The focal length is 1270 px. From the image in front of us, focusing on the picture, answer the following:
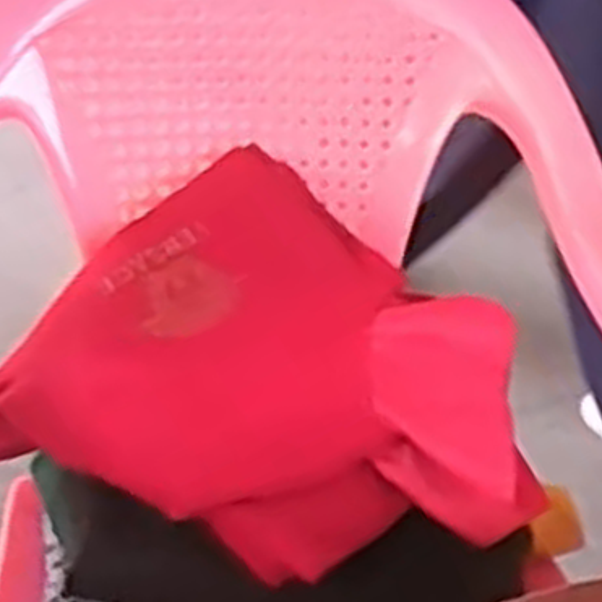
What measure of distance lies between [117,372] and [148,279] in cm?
6.7

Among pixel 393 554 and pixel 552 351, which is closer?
pixel 393 554

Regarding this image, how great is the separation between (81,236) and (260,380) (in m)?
0.209

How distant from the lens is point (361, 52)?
916mm

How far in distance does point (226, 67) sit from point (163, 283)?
0.168 meters

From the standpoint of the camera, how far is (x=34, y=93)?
855mm

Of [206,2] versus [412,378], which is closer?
[412,378]

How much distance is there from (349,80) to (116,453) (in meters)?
0.319

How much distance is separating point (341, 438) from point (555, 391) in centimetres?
83.3

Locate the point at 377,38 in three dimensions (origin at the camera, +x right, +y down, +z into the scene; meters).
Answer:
(0.053, -0.184, 0.913)

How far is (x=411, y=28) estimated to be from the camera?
35.99 inches

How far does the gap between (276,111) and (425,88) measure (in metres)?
0.108

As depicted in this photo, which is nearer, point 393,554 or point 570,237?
point 393,554

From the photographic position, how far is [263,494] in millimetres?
753

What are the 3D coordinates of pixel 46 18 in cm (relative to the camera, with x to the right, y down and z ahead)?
(-17.0, -18.8, 86.0)

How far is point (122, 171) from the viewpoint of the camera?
90.8 centimetres

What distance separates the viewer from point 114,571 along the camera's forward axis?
741mm

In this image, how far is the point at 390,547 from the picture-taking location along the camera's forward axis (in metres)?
0.786

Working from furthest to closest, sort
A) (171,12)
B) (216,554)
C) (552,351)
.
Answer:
(552,351)
(171,12)
(216,554)

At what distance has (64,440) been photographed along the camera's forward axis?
0.816 metres

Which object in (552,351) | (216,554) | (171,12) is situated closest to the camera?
(216,554)

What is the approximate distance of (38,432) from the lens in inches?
32.63

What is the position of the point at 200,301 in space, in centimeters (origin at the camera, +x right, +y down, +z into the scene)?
(-6.7, 0.0, 84.7)
